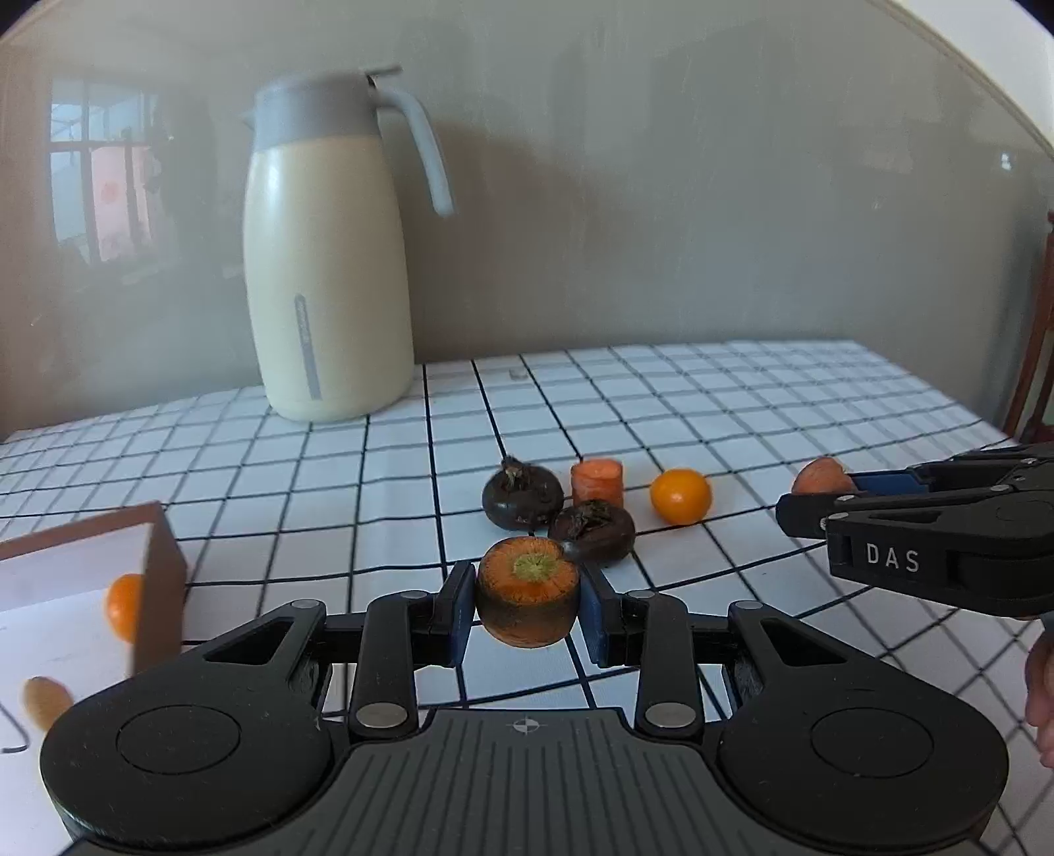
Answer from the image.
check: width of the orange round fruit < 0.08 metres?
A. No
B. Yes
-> B
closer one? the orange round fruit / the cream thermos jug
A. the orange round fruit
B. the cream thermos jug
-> A
